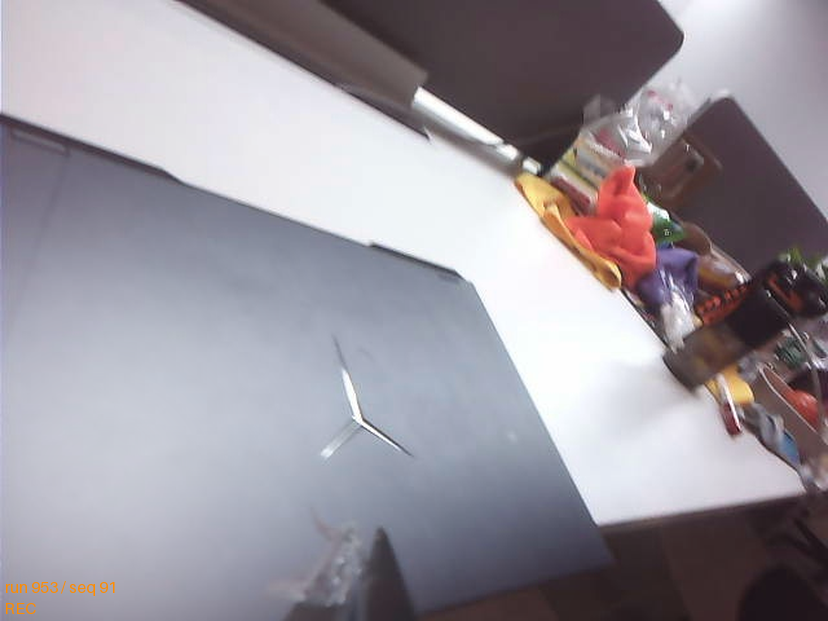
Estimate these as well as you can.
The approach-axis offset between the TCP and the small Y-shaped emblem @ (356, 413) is 174 mm.
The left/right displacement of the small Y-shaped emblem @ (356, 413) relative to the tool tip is 28 mm left.
